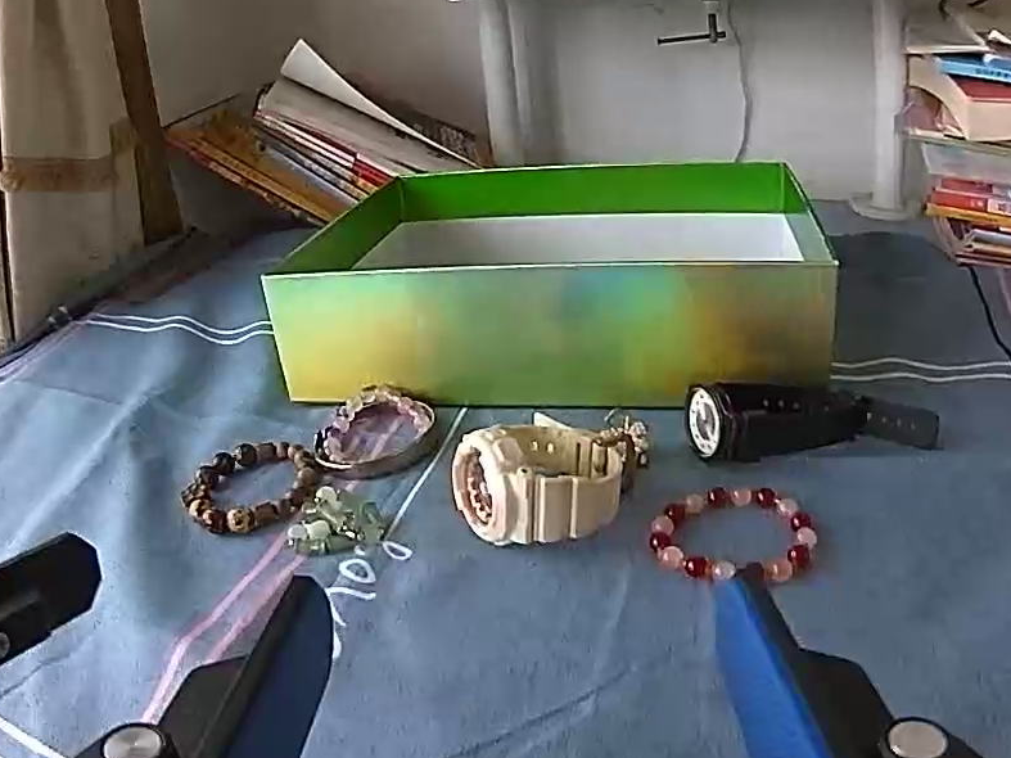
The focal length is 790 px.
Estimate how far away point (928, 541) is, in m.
0.267
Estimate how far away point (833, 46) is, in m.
0.639
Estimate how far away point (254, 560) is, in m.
0.298
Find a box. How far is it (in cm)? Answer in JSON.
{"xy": [493, 287], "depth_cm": 35.6}
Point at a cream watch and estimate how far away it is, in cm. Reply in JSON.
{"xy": [529, 483], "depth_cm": 27.3}
